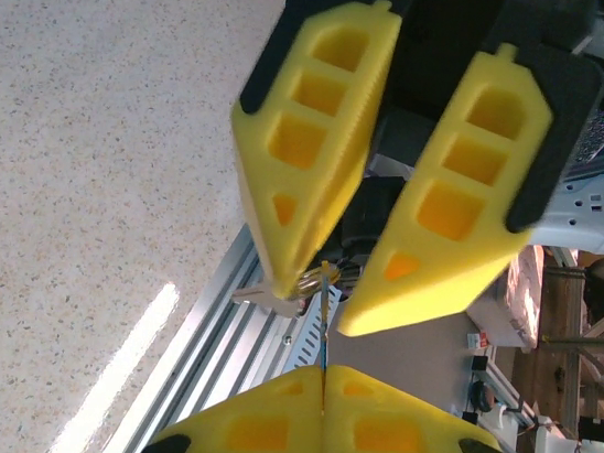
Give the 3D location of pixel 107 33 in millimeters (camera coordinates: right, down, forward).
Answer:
(-183, -181, 409)

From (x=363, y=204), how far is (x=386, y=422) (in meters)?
0.385

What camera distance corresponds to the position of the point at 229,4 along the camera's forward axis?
520 millimetres

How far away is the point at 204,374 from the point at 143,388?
0.198 ft

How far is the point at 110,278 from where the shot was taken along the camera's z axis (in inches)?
14.78

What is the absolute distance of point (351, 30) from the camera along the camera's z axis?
3.69 inches

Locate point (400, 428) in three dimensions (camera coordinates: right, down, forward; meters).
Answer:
(0.016, 0.033, 0.070)

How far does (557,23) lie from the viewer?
88mm

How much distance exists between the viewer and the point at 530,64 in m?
0.086

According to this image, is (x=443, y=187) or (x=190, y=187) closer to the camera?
(x=443, y=187)

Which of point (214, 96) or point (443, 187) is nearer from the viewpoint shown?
point (443, 187)

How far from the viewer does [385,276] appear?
80 millimetres

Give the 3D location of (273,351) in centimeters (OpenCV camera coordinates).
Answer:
(-3.1, 14.0, 48.2)

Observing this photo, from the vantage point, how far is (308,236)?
8.7 centimetres

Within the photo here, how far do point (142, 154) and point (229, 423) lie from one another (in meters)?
0.386

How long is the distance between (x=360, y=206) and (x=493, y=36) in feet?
1.177

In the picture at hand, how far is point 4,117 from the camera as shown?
34.1 cm

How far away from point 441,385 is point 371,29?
72.8 centimetres

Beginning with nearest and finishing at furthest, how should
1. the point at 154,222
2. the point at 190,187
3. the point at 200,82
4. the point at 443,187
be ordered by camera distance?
the point at 443,187
the point at 154,222
the point at 190,187
the point at 200,82

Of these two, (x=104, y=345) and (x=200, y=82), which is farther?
(x=200, y=82)

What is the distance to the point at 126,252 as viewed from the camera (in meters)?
0.389

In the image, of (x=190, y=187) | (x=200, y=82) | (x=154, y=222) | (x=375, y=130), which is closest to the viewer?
(x=375, y=130)

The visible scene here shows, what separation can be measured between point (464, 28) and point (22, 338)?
358 millimetres
